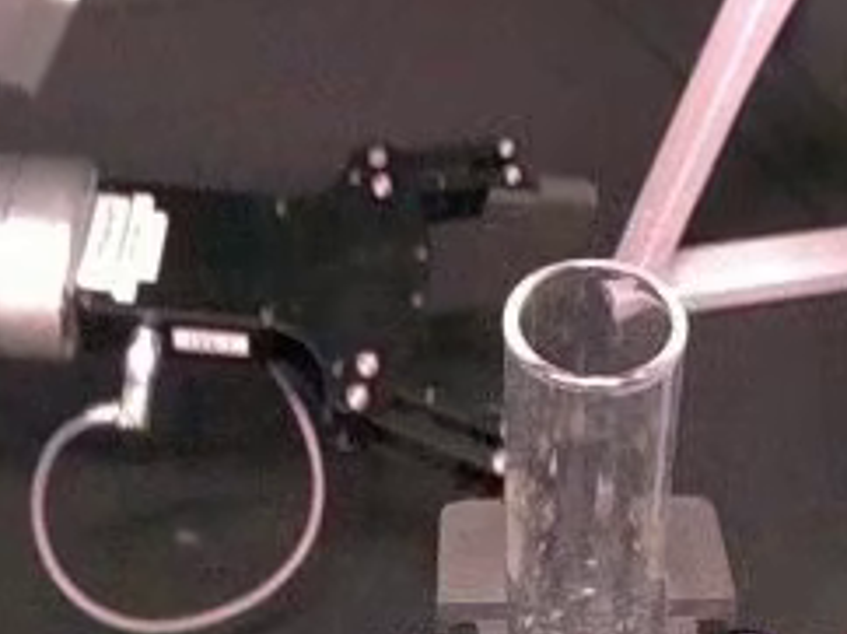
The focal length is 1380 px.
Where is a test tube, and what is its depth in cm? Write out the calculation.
Position in the image: (596, 331)
Edges: (509, 541), (659, 541)
Apparent size = 659 - 509 = 150 px
Actual size ≈ 1.5 cm
Distance = focal length × actual size / apparent size = 1380 × 1.5 / 150 = 13.8 cm
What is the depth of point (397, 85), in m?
0.70
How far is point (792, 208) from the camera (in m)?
0.63
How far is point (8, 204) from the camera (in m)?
0.37
